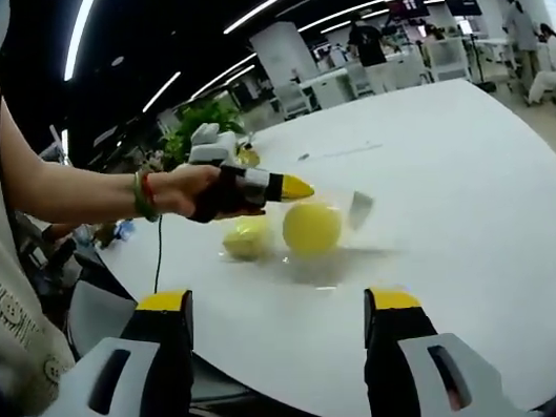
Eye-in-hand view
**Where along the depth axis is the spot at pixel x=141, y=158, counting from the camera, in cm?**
479.9 cm or so.

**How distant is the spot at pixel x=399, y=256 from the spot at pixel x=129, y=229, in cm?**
Looks like 129.8 cm.

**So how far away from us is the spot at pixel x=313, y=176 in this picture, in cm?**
The camera is 55.9 cm from the spot at pixel x=313, y=176.

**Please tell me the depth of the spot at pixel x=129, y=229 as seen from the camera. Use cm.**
Somewhere near 107.0 cm.

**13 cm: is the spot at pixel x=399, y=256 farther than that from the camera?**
Yes.

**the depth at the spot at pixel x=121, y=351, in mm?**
It's about 50 mm away.

